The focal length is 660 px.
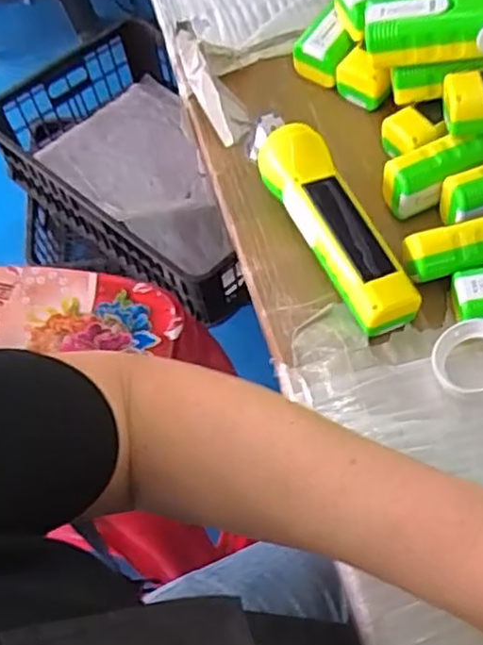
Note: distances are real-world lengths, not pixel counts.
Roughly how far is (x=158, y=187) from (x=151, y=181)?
0.02 metres

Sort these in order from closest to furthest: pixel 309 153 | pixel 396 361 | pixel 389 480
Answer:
pixel 389 480 → pixel 396 361 → pixel 309 153

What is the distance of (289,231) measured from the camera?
0.50 metres

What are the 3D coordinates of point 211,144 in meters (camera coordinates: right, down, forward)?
(-0.018, -0.133, 0.567)

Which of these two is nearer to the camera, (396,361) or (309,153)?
(396,361)

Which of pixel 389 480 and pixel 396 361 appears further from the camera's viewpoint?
pixel 396 361

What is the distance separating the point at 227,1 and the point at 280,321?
31.8 centimetres

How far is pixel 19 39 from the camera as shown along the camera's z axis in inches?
60.82

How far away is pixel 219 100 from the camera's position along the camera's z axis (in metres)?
0.54

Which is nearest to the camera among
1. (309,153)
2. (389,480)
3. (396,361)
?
(389,480)

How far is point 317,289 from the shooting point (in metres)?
0.47

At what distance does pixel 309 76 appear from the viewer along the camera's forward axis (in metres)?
0.58

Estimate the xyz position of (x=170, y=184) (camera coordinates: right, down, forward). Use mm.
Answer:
(-116, -234, 1306)

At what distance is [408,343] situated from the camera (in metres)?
0.44

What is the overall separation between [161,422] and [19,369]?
0.204 ft

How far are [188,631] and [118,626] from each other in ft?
0.10

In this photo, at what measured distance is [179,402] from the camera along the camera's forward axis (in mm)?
312

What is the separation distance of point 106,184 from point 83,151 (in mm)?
81

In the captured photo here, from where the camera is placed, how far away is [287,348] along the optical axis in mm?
448

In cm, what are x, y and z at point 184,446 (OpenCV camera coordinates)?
(-2.4, 5.8, 29.9)

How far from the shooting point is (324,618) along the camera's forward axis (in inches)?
19.43

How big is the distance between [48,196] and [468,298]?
3.214 ft
